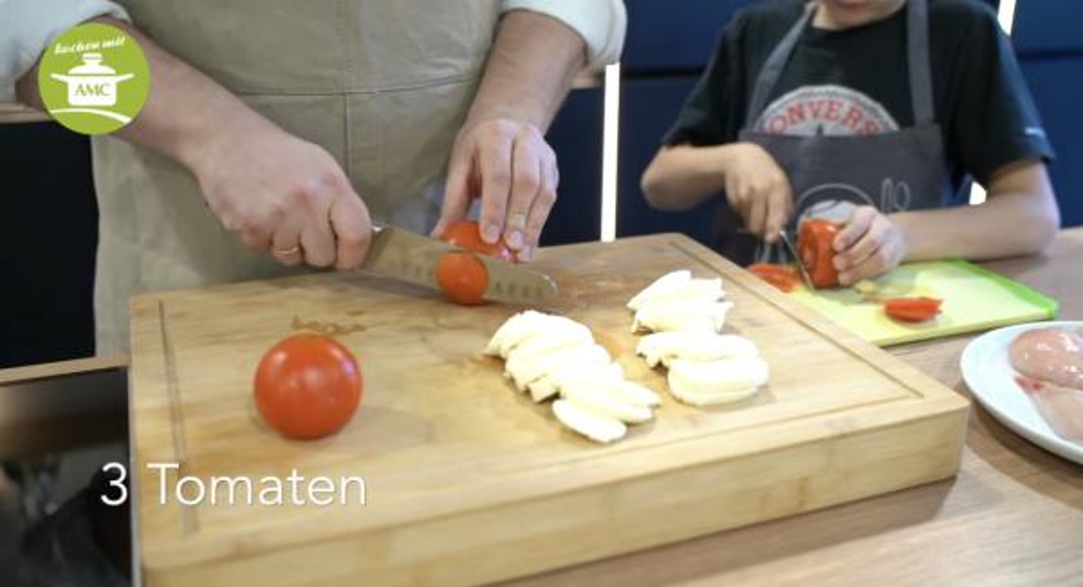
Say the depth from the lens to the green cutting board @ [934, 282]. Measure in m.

The green cutting board @ [934, 282] sits about 1.41 m away.

